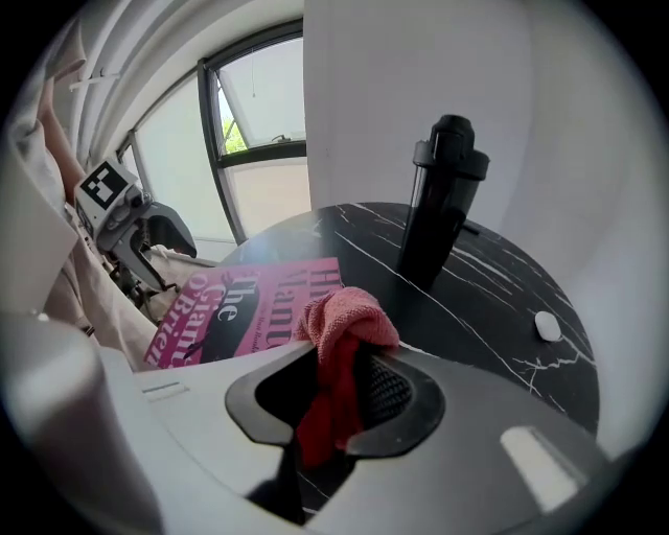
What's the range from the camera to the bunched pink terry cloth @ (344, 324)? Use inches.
3.3 inches
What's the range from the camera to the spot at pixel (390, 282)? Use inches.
9.0 inches
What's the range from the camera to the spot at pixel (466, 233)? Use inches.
14.0 inches
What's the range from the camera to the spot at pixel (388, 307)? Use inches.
7.7 inches
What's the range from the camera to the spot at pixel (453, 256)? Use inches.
11.0 inches
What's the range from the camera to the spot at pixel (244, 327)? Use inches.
5.6 inches
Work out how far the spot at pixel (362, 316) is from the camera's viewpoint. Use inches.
3.3 inches
